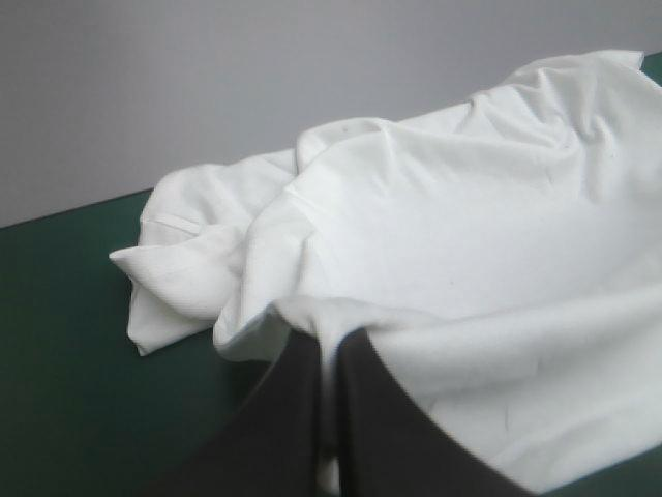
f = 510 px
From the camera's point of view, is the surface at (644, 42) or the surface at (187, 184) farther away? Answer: The surface at (644, 42) is the farther one.
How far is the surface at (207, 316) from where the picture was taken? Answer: 35.7 cm or so.
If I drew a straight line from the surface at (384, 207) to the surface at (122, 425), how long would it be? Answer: About 24.6 cm apart.
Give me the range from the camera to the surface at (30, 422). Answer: Roughly 33.2 cm.
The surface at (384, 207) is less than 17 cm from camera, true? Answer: nope
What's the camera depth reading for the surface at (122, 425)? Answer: 33.7 cm.
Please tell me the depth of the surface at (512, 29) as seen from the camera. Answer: That's 58.9 cm.
